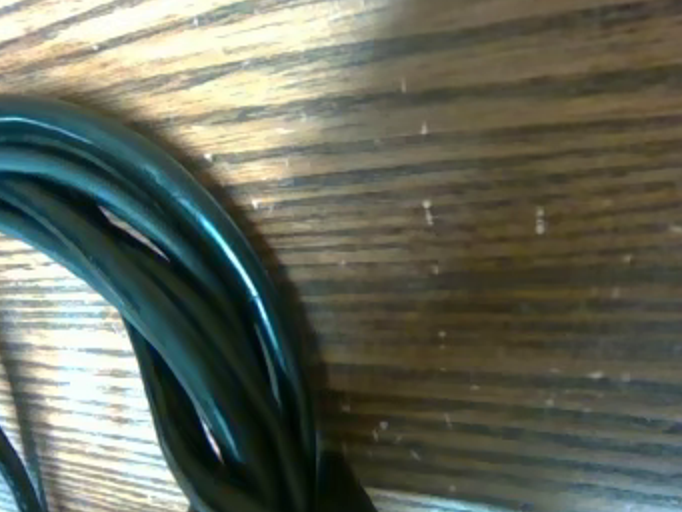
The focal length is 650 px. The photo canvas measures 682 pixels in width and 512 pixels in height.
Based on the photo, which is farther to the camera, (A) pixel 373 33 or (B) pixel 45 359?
(B) pixel 45 359

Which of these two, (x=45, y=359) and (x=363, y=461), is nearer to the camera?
(x=363, y=461)

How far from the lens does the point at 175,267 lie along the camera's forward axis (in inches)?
3.51

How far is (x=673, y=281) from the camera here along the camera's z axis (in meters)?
0.070

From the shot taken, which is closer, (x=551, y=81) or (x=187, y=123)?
(x=551, y=81)

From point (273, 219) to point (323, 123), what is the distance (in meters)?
0.016

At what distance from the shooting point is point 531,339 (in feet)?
0.259

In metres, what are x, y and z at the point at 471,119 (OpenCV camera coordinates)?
(0.014, -0.015, 0.072)

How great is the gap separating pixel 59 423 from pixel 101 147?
7.1 cm

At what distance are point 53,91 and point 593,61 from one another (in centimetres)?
7.7

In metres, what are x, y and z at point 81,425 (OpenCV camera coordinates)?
(-0.052, 0.034, 0.128)

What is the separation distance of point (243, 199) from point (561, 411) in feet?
0.161

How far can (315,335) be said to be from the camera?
93 mm

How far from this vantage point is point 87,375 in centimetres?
12.1

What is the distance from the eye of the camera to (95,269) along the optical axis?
0.088 metres

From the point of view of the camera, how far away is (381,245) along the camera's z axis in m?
0.083

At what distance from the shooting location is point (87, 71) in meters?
0.093

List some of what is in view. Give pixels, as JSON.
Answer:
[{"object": "cables", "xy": [171, 287]}]
